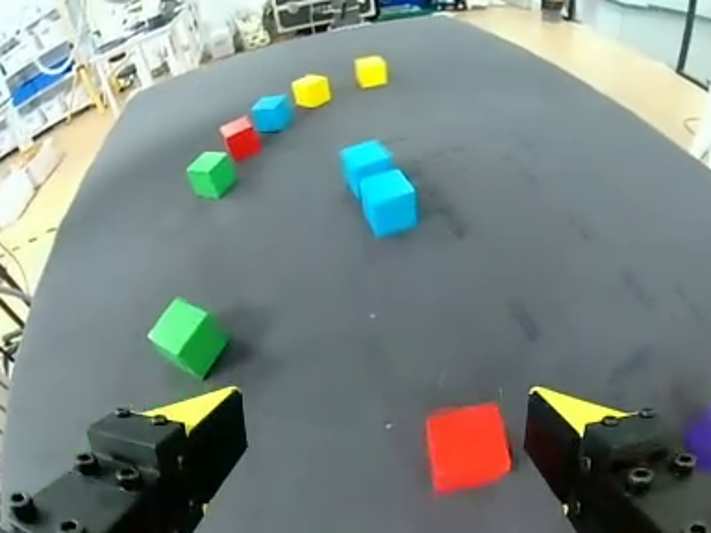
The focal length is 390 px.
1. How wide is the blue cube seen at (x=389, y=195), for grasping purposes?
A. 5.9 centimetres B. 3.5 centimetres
B
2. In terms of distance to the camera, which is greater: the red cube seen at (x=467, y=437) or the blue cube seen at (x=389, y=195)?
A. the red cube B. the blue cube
B
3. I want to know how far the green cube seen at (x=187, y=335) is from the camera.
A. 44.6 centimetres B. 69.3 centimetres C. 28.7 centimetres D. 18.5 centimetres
D
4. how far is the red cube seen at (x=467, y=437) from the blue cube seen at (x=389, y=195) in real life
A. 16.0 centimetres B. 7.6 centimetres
A
